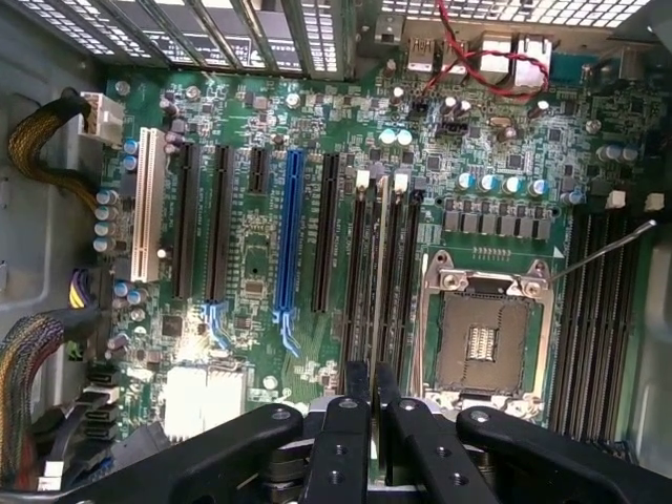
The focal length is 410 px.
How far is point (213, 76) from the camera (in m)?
0.235
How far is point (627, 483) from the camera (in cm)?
7.4
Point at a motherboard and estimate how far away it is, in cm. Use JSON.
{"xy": [297, 228], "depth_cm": 23.5}
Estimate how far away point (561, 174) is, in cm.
23.2
